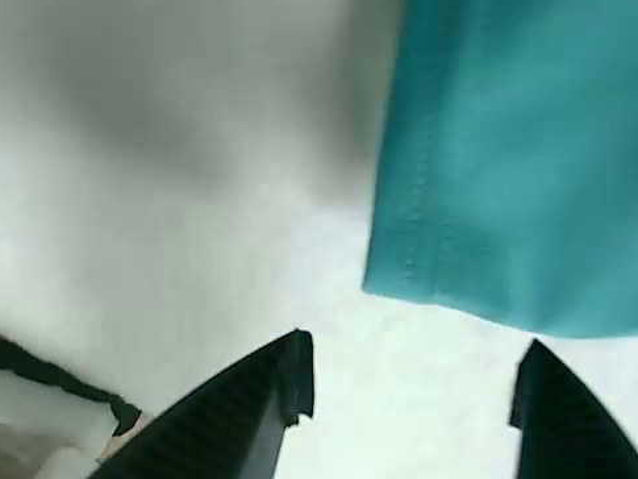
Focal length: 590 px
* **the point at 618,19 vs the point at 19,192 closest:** the point at 618,19
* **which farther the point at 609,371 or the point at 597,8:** the point at 609,371
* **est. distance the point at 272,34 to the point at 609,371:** 11.8 centimeters
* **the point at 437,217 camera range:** 13.4 centimeters
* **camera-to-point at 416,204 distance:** 13.3 centimeters
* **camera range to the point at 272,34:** 12.5 centimeters
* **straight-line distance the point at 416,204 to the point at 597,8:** 5.1 centimeters
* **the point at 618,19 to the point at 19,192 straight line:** 14.0 centimeters
